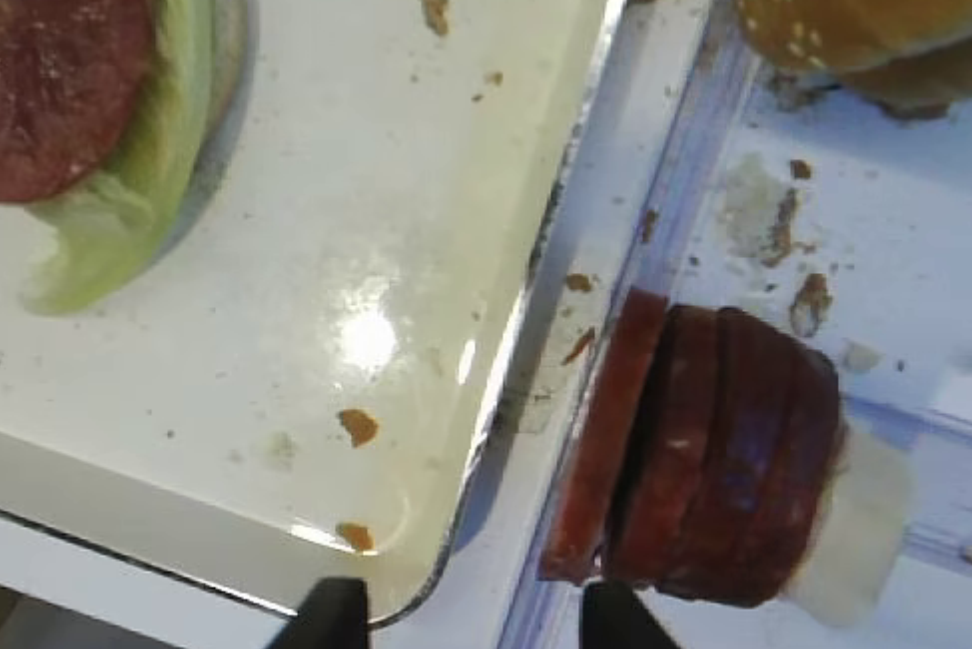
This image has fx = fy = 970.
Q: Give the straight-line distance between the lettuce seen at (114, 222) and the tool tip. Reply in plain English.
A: The lettuce seen at (114, 222) lies roughly 5.9in from the fingertips.
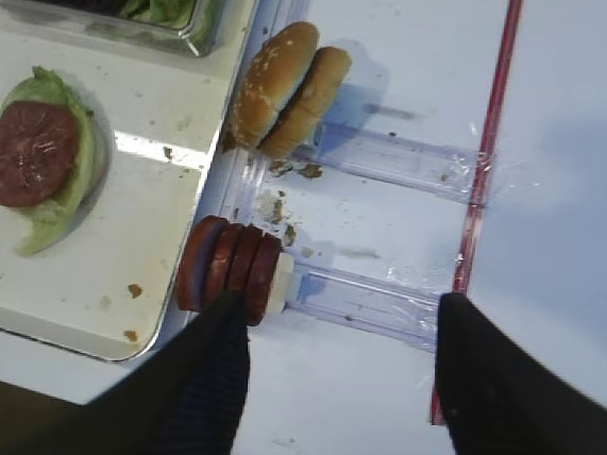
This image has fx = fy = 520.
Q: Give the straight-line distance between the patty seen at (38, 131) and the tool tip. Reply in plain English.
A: The patty seen at (38, 131) lies roughly 13.4in from the fingertips.
